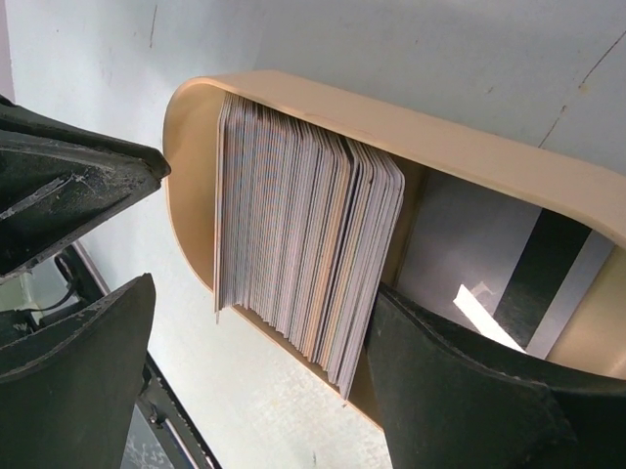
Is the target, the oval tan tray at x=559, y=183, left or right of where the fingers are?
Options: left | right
right

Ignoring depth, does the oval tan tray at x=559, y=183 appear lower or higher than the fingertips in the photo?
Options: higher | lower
higher

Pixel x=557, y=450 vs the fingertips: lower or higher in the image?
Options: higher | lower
lower

